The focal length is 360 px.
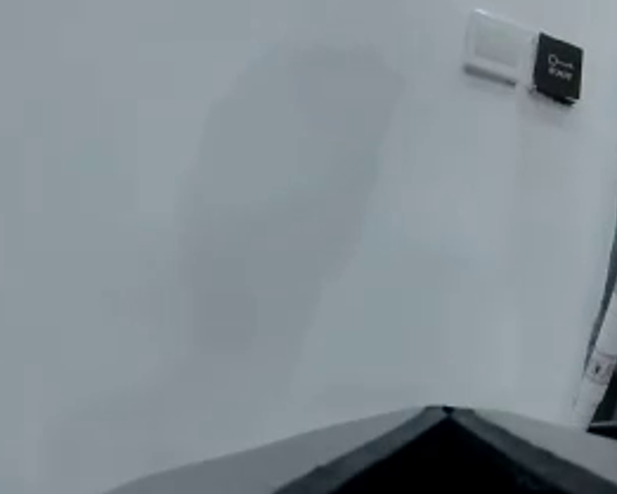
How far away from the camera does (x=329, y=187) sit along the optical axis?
1.429 feet

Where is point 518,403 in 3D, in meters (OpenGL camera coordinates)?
(0.323, -0.262, -0.479)

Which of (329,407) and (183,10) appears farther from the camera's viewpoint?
(329,407)

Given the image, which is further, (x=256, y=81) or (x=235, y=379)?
(x=235, y=379)

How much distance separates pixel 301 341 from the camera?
18.21 inches

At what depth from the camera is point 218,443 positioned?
48.3cm

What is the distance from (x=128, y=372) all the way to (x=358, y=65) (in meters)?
0.482

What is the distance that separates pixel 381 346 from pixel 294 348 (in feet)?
0.374

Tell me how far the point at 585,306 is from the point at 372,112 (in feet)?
1.487

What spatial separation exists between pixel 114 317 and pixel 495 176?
527 millimetres

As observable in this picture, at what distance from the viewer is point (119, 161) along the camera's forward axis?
0.432 m

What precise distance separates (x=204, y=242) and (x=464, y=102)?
36.9 cm

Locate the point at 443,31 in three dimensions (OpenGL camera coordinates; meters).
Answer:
(0.157, 0.285, -0.401)

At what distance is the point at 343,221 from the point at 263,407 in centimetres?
27.0

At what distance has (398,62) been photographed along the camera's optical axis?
410mm

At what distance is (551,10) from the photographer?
1.264ft

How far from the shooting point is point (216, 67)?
0.415m

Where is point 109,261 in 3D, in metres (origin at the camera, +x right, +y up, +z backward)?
(-0.245, -0.017, -0.450)

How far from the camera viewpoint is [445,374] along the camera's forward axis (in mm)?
471

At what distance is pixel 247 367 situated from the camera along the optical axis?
1.534ft

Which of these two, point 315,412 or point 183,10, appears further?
point 315,412
